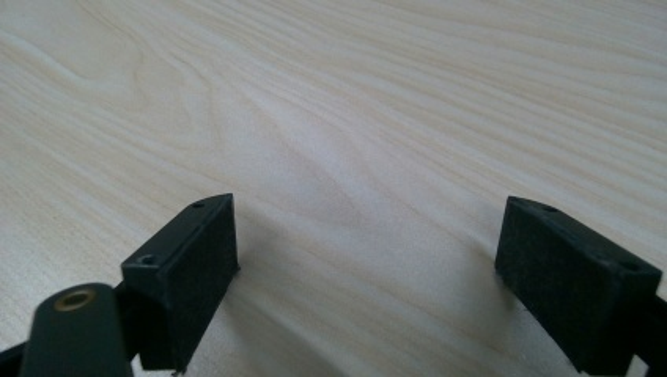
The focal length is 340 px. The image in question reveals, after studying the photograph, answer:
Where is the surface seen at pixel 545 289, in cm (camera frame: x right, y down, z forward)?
(4.5, 2.2, 7.2)

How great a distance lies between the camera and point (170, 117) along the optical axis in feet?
0.426

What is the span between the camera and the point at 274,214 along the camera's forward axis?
110 millimetres

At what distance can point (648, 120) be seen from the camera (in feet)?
0.424

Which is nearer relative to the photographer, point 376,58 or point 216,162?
point 216,162

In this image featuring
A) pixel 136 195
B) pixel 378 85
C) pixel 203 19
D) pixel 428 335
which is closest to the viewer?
pixel 428 335

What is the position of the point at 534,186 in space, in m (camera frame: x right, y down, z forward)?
(0.068, -0.001, 0.115)

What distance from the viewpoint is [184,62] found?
5.71 inches

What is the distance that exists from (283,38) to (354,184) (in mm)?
81

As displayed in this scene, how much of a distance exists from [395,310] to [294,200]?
4.6cm

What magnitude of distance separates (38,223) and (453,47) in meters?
0.169

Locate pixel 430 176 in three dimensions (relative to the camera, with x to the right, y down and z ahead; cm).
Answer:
(3.3, -0.4, 11.7)

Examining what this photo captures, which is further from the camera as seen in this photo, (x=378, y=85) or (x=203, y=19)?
(x=203, y=19)

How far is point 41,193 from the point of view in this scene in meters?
0.113

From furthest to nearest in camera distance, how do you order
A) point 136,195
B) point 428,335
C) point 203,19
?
point 203,19
point 136,195
point 428,335

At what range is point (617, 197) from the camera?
0.370 ft

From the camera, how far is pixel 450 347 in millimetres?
90

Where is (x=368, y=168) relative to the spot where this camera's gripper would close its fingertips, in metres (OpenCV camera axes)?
(0.004, -0.013, 0.006)

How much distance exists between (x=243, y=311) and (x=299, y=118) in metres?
0.071

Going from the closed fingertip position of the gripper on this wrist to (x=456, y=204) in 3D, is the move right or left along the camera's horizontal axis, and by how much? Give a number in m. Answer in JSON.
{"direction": "right", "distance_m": 0.032}

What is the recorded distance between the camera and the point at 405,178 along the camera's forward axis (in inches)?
4.58

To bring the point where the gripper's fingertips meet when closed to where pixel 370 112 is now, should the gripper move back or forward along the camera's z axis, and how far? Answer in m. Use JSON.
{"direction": "forward", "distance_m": 0.019}

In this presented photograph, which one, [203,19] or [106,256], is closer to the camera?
[106,256]

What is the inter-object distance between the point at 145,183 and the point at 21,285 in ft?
0.143

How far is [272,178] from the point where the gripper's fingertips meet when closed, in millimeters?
31

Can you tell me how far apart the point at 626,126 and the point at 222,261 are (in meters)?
0.150

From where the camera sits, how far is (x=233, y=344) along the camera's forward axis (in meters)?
0.091
